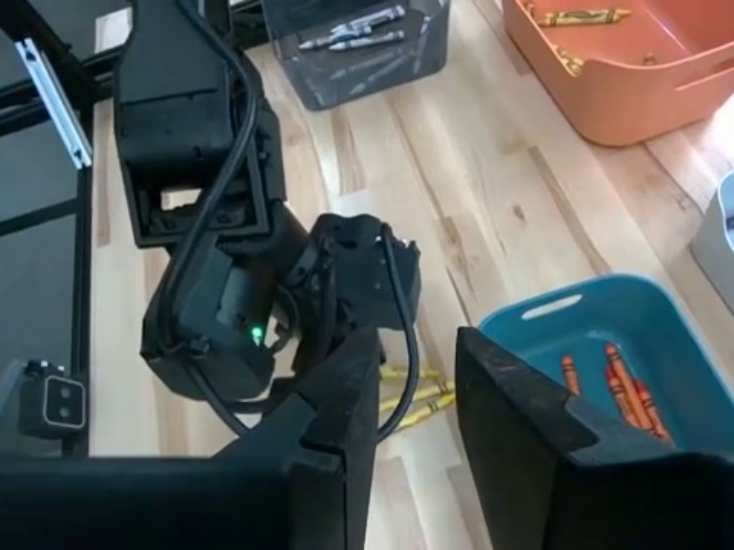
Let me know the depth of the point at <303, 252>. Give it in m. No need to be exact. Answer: 0.33
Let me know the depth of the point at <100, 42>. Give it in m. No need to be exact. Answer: 0.73
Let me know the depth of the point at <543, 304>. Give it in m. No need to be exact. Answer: 0.36
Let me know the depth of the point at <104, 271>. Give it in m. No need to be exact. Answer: 0.54
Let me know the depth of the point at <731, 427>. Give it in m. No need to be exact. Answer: 0.30
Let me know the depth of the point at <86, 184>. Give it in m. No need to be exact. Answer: 0.61
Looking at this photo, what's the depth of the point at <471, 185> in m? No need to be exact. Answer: 0.50
